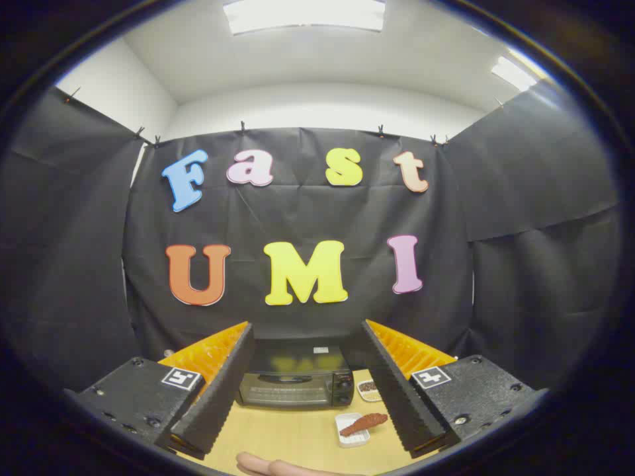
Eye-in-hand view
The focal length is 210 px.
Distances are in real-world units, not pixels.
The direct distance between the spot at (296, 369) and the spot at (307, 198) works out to 78.3 cm.
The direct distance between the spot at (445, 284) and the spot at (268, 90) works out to 216.8 cm.
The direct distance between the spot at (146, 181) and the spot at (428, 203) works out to 150.8 cm.
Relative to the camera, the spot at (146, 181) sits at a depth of 82.2 cm.
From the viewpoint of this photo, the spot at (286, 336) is 77.7 cm away.
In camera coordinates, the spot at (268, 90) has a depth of 144.0 cm.
